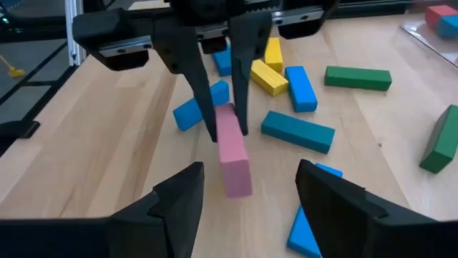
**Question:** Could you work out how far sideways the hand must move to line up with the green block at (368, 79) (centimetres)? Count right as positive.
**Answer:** 16

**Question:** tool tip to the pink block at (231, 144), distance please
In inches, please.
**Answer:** 1

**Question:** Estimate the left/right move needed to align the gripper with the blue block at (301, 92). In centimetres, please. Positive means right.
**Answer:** 8

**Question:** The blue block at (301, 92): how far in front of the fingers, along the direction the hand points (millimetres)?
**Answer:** 180

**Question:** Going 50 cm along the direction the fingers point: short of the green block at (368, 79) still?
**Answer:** Nope.

